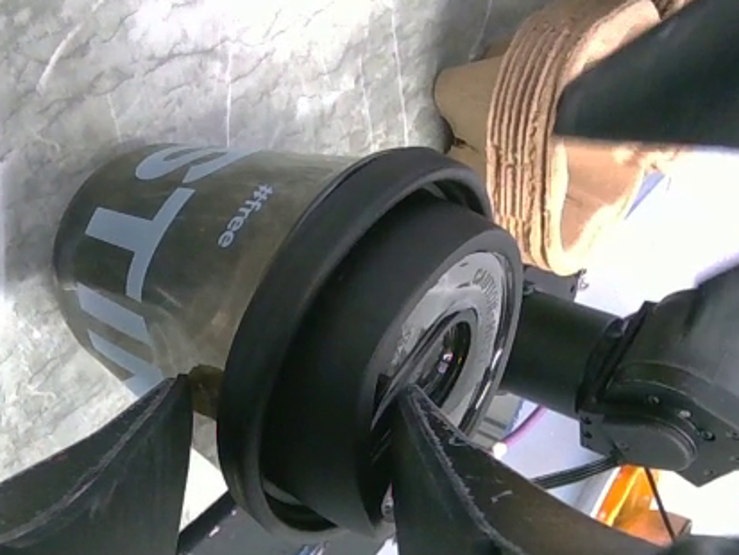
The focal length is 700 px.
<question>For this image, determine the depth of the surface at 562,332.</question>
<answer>384 millimetres.</answer>
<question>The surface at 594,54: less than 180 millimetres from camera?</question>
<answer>No.</answer>
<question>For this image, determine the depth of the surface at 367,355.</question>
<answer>120 millimetres.</answer>
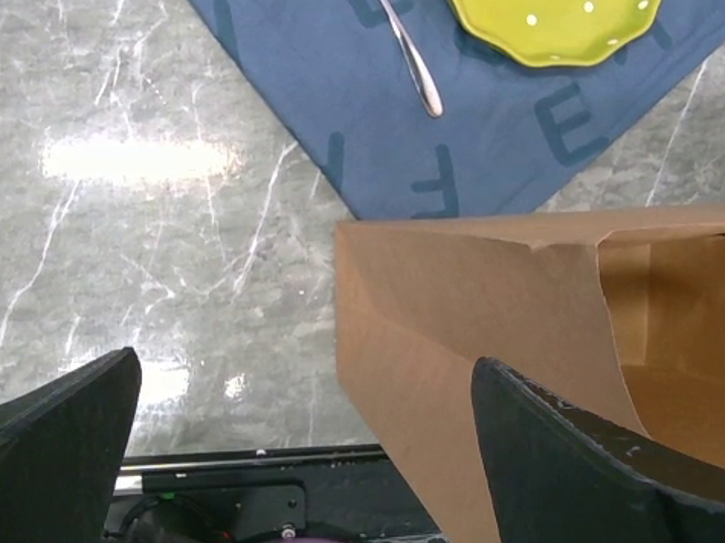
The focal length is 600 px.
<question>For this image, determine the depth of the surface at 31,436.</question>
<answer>92 millimetres.</answer>
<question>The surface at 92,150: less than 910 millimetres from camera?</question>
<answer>Yes.</answer>
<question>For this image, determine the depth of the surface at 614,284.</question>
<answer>489 millimetres.</answer>
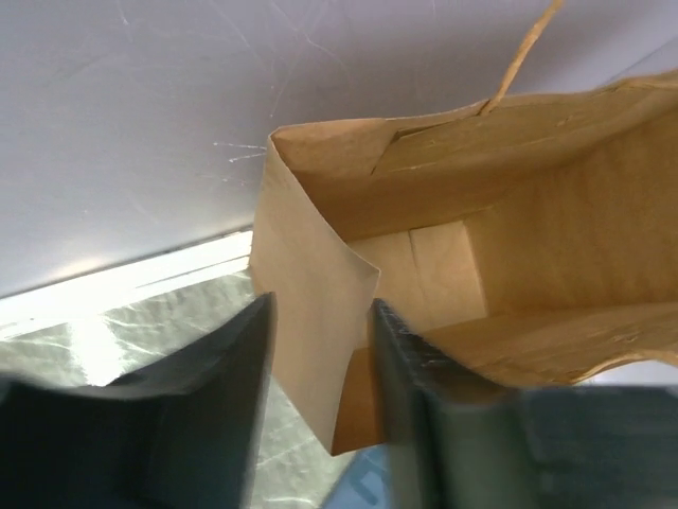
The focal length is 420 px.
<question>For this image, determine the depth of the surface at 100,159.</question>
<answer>193 millimetres.</answer>
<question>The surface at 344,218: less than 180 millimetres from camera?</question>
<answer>No.</answer>
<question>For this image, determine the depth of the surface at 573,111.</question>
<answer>202 millimetres.</answer>
